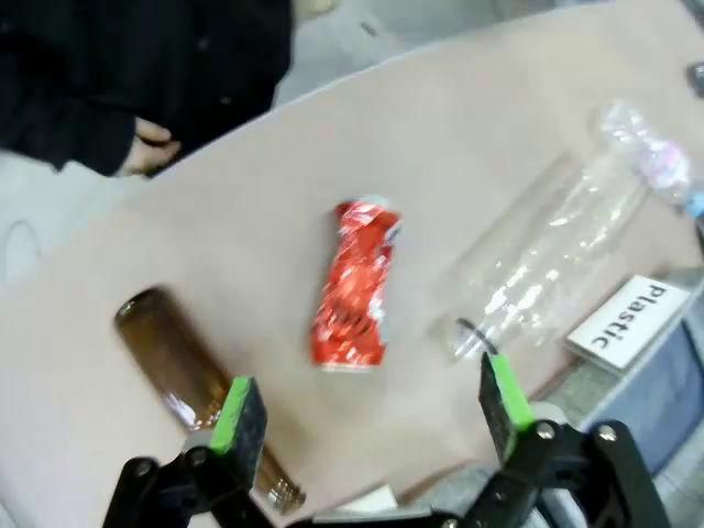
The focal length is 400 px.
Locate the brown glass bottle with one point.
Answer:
[199,380]

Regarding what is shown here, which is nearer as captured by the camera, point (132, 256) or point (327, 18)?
point (132, 256)

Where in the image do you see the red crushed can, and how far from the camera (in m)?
(354,284), 0.278 m

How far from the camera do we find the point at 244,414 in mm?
120

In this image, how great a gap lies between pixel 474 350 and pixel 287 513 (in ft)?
0.650

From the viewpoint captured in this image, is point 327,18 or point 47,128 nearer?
point 47,128

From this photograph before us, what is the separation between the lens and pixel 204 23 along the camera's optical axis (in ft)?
1.138

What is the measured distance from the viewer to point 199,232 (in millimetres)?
311

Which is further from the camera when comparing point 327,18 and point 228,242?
point 327,18

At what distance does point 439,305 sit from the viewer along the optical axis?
323 millimetres

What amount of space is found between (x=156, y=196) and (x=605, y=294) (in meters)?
0.430

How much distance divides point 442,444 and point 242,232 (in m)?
0.243

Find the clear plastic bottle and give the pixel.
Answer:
(545, 259)

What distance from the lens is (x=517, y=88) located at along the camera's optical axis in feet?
1.178

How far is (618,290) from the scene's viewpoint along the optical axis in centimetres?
34.3

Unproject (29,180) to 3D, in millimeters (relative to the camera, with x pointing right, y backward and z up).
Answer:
(-1224, -1130, 338)

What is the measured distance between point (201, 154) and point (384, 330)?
0.216 metres

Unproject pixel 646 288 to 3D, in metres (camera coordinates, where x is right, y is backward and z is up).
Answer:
(0.285, -0.312, -0.018)

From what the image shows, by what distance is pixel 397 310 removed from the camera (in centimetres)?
31.9

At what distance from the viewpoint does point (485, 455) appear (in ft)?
1.023
